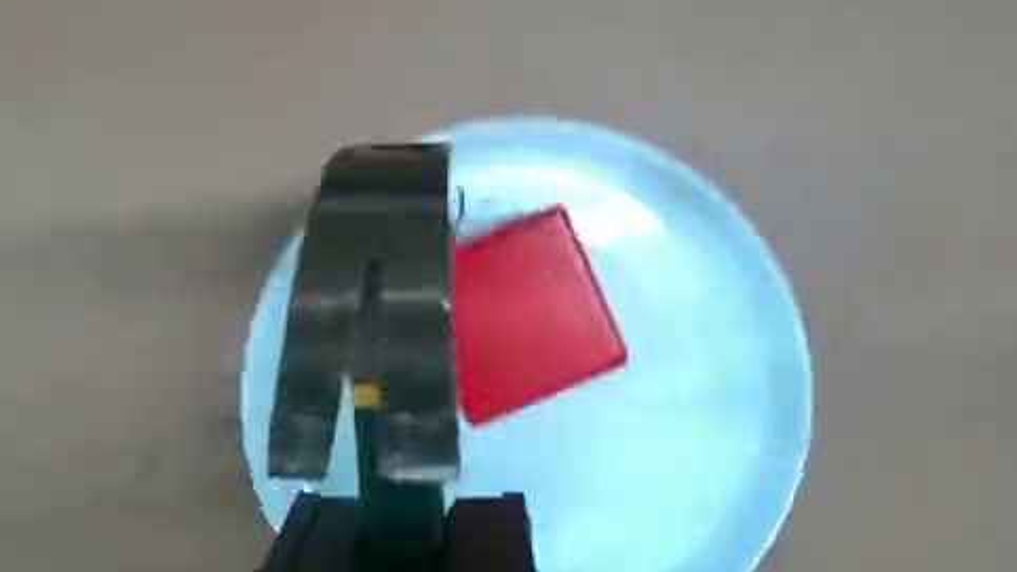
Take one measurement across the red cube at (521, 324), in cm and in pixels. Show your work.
True size ≈ 4.9 cm
Edges: (484, 235), (552, 397)
Size in pixels = √((552 − 484)² + (397 − 235)²) = 176 px
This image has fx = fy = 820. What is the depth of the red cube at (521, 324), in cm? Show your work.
Depth = focal length × true size / size in pixels = 820 × 4.9 / 176 = 22.8 cm
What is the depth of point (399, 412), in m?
0.110
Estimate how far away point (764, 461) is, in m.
0.274
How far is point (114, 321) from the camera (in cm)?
28.1
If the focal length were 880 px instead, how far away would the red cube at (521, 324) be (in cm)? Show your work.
Depth = focal length × true size / size in pixels = 880 × 4.9 / 176 = 24.5 cm
